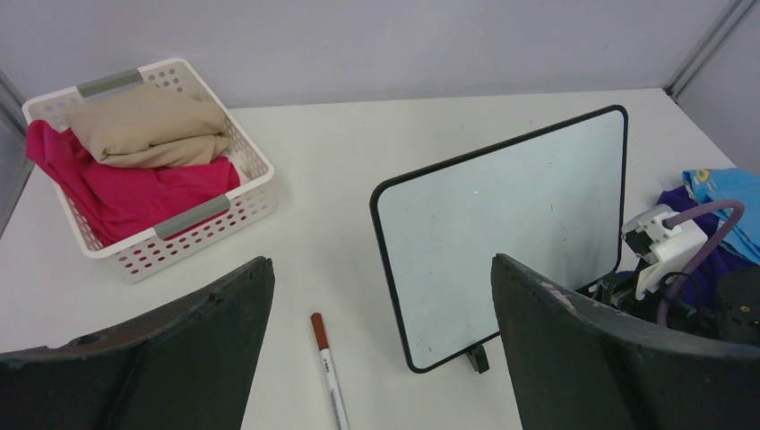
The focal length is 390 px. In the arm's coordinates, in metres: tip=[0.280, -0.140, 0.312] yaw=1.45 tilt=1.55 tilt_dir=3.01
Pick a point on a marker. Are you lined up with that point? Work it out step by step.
Marker: pixel (317, 324)
Where the gripper would land if it went straight down: (359, 421)
Gap right in the picture ≈ -0.050 m
Gap up in the picture ≈ 0.095 m
Picture right, in the arm's axes = (cos(yaw), sin(yaw)) = (cos(1.45), sin(1.45)) = (0.121, 0.993)
Picture up, in the arm's axes = (-sin(yaw), cos(yaw)) = (-0.993, 0.121)
Move = gap right · picture right + gap up · picture up = -0.050 · (0.121, 0.993) + 0.095 · (-0.993, 0.121) = (-0.100, -0.038) m
Goal = tip + move = (0.280, -0.140) + (-0.100, -0.038) = (0.180, -0.178) m
Distance to move = √((-0.100)² + (-0.038)²) = 0.107 m
Lined up (within 0.02 m)? 0.107 ≥ 0.02, so no
